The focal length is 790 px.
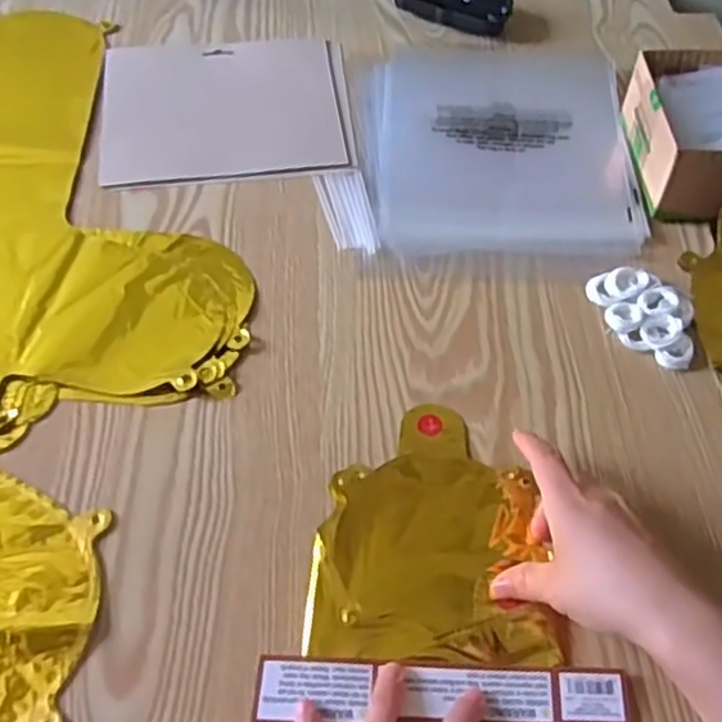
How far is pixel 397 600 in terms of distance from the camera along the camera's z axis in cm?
44.9

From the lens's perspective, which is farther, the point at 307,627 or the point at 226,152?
the point at 226,152

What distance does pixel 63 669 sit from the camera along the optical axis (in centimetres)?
43.3

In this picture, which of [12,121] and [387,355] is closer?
[387,355]

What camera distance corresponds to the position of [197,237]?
0.595 meters

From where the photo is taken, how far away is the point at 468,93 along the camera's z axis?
0.679 meters

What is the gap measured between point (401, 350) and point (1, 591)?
0.271 metres

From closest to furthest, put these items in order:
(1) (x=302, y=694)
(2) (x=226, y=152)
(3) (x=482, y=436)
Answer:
(1) (x=302, y=694) → (3) (x=482, y=436) → (2) (x=226, y=152)

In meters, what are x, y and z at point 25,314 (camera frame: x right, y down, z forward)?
(-0.226, -0.033, 0.554)

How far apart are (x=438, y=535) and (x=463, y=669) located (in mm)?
74

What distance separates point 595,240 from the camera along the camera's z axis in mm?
590

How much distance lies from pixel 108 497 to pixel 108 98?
0.365 m

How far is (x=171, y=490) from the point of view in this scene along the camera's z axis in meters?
0.489

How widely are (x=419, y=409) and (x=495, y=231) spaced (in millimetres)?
169

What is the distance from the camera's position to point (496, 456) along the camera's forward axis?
499 millimetres

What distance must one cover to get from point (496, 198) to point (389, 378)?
0.188 metres

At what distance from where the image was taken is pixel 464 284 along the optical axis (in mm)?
571

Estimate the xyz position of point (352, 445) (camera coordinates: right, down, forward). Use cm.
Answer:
(-0.4, 5.2, 50.3)

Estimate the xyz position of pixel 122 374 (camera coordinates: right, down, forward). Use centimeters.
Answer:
(-15.3, 0.7, 52.8)

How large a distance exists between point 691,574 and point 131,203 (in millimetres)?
468

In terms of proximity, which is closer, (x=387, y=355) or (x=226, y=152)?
(x=387, y=355)

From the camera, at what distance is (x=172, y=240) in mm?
593

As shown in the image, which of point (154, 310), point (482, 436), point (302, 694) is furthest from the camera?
point (154, 310)
